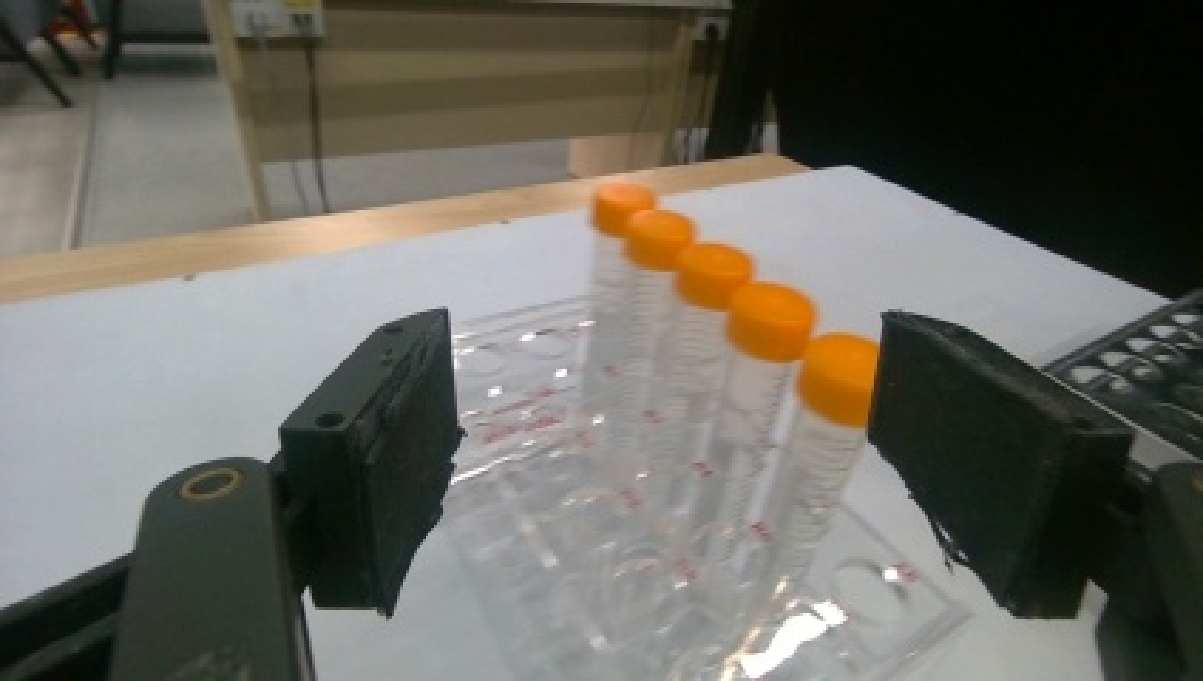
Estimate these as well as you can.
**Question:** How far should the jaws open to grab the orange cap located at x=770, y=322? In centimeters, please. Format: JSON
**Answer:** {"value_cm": 1.9}

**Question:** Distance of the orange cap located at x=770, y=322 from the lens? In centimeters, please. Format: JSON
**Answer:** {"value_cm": 14.2}

